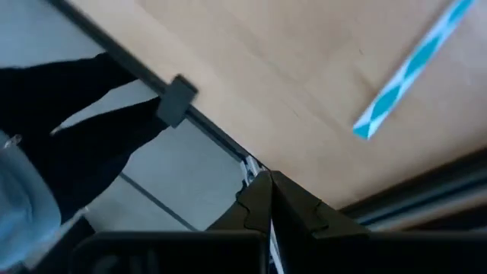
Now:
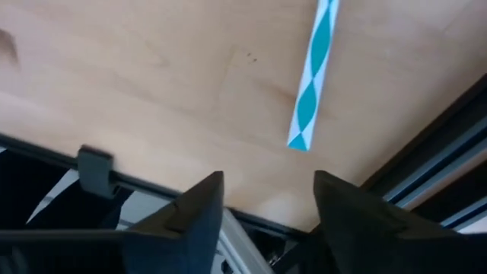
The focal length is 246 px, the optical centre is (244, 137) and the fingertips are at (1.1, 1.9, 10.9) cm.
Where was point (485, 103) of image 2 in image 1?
out of view
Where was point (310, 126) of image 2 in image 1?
[380, 119]
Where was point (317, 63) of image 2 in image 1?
[413, 71]
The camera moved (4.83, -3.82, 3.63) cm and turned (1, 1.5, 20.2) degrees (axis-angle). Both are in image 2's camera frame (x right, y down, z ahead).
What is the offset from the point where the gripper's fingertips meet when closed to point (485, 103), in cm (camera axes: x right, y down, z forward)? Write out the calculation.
Match in image 1: out of view, so can't triangulate
Estimated depth ~ 13.3 cm
Right of the camera ~ 13.2 cm
Down from the camera ~ -1.9 cm
Offset = (right, down, depth) - fingertips = (13.2, -1.9, 13.3) - (1.1, 1.9, 10.9) = (12.1, -3.8, 2.4) cm
Between the fingers? no
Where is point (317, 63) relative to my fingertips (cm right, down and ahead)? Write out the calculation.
Match in image 1: (413, 71)
Lens distortion: small
Corrected for the turn = (413, 71) rotated by (-1, -1.5, -20.2) degrees = (371, 25)
Disparity in x = 371 - 317 = 54 px
Pixels from centre = 371 - 244 = 127 px
Depth = (focal length * move right - pixels from centre * move ahead) / disparity = (246 * 4.83 - 127 * 3.63) / 54 = (1188.18 - 461.01) / 54 = 727.17 / 54 = 13.5 cm
Right of the camera = (x - centre x) * depth / focal length = (317 - 244) * 13.5 / 246 = 4.0 cm
Down from the camera = (y - centre y) * depth / focal length = (63 - 137) * 13.5 / 246 = -4.1 cm
Offset = (right, down, depth) - fingertips = (4.0, -4.1, 13.5) - (1.1, 1.9, 10.9) = (2.9, -6.0, 2.6) cm
Between the fingers? no
